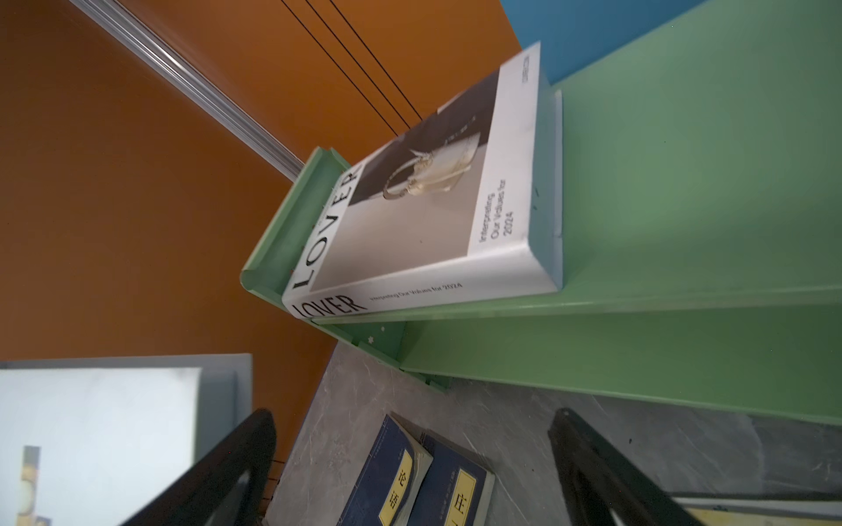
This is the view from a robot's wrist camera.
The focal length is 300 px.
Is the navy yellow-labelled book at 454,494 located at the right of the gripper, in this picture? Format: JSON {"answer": true}
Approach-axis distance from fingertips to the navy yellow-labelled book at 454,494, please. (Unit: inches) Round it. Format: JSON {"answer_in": 6}
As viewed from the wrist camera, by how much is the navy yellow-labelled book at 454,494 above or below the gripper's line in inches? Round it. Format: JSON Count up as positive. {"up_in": -14}
